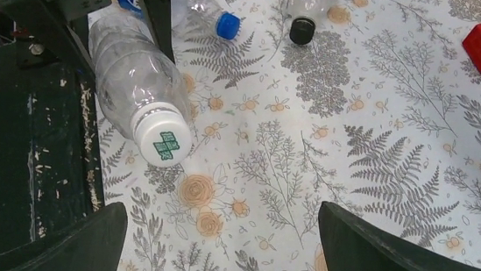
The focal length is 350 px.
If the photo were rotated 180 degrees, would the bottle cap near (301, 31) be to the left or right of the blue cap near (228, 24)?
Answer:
Left
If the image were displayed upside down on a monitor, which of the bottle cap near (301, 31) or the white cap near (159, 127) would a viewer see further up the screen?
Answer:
The white cap
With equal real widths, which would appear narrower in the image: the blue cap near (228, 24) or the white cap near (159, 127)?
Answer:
The blue cap
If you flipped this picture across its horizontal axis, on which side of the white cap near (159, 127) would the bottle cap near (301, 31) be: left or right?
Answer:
Right
